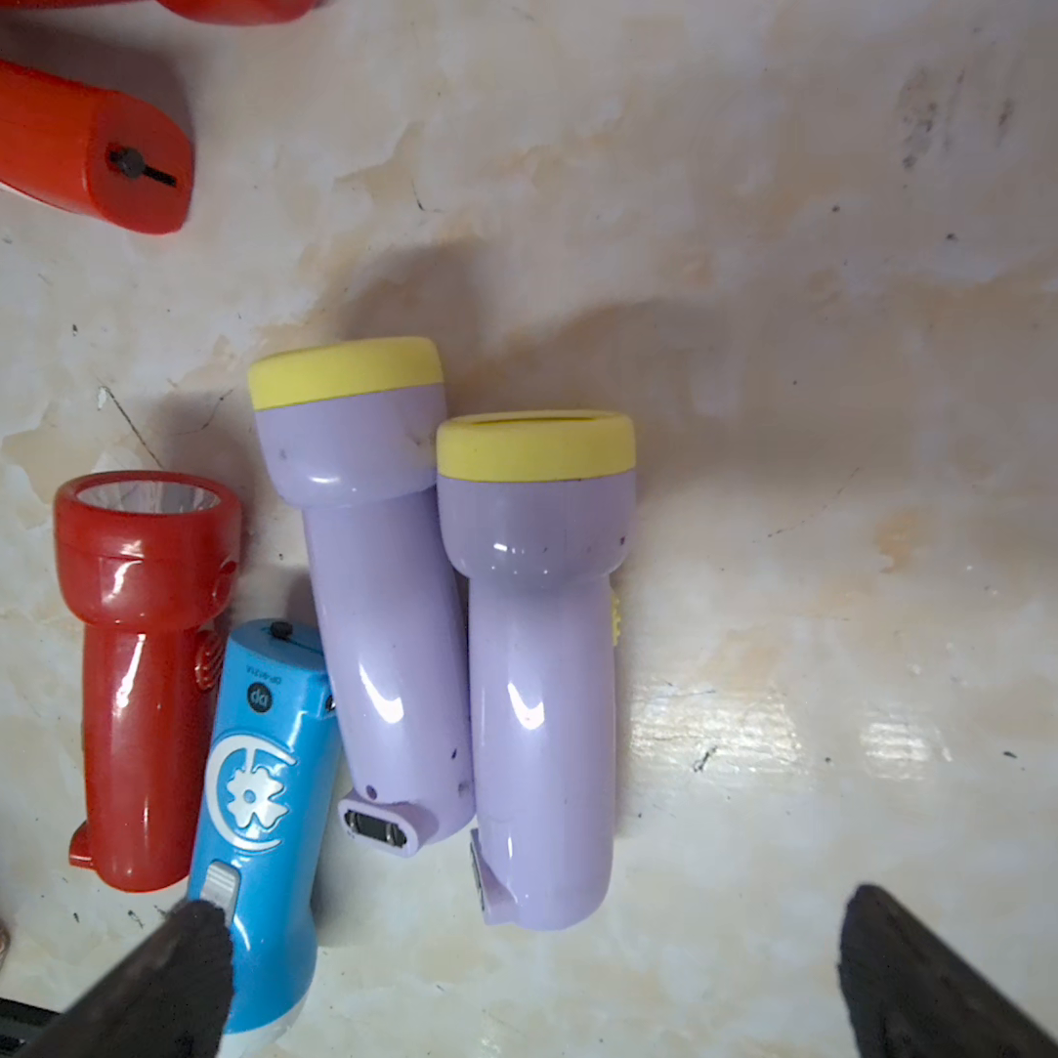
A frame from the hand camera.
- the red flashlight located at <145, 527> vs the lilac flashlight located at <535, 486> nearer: The lilac flashlight.
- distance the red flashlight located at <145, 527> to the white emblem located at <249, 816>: 3.1 in.
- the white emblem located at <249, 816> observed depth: 7.3 in.
